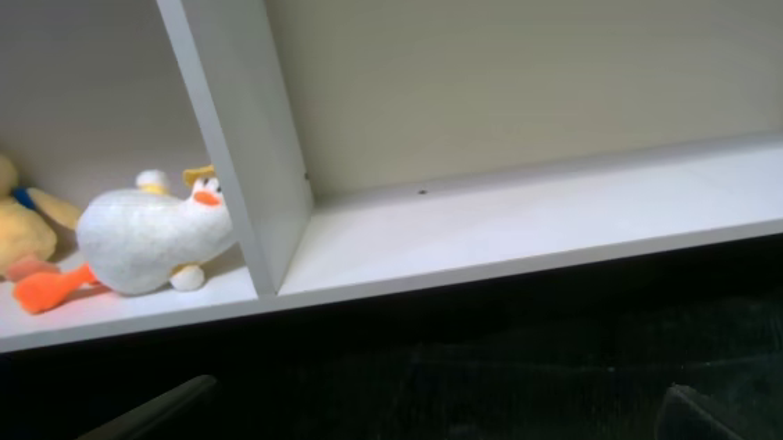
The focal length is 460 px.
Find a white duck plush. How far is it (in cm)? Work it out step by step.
Position in the image: (146, 238)
Endpoints: (112, 190), (128, 294)
Size in the image = sqrt((128 - 112)^2 + (294 - 190)^2) = 105 px
Real size ≈ 7.2 cm
Depth = focal length * real size / size in the image = 460 * 7.2 / 105 = 31.5 cm
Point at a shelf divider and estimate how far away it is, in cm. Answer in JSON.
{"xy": [238, 133], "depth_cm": 27.5}
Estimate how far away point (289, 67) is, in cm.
38.6
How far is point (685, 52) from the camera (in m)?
0.423
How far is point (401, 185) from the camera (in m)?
0.450
